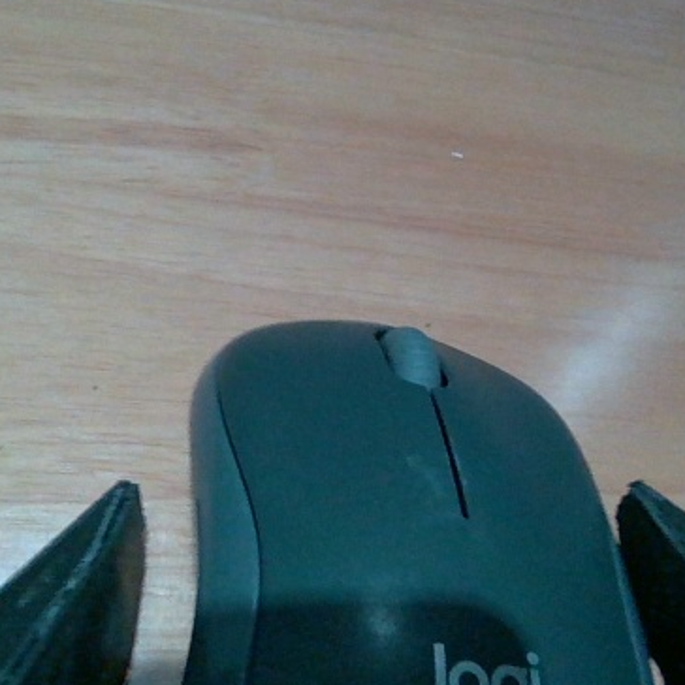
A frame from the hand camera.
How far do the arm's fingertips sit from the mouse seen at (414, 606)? About 20 millimetres from the mouse seen at (414, 606).
